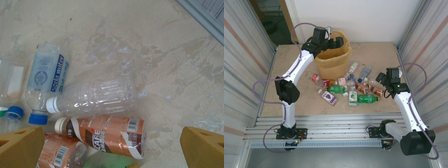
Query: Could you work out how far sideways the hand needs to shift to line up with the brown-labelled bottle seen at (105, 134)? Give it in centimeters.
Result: 1cm left
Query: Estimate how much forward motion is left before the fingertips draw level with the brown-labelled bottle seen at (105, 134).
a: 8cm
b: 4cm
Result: a
